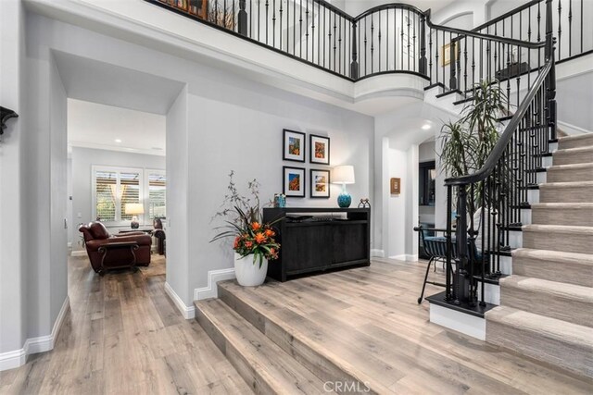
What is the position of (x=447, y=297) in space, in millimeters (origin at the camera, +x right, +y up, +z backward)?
(1098, -726, -2078)

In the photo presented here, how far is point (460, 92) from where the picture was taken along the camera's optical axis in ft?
12.5

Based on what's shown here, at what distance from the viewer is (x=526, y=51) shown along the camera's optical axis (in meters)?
4.86

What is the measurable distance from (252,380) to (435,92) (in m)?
4.21

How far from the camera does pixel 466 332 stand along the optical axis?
6.36 feet

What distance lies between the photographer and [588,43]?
4.08 meters

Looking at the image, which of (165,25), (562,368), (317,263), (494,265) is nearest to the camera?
(562,368)

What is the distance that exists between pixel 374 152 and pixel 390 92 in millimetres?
1201

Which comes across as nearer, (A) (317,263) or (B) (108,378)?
(B) (108,378)

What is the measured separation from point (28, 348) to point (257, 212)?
7.76 ft

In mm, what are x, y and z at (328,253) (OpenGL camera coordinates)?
(424, -750, -3803)

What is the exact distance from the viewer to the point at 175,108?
3.60m

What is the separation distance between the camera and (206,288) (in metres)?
3.27

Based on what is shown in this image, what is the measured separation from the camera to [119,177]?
26.9ft

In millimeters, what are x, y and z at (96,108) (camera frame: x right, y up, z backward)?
(-3453, 1538, -4957)

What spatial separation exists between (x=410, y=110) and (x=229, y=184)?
304 centimetres

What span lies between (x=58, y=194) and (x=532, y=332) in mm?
4214

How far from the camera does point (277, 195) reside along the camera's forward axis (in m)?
3.81

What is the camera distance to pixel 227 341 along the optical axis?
2357 mm

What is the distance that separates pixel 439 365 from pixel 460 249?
0.78 meters

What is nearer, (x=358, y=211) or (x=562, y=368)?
(x=562, y=368)

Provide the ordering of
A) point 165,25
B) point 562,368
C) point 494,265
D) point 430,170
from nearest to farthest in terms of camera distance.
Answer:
1. point 562,368
2. point 494,265
3. point 165,25
4. point 430,170
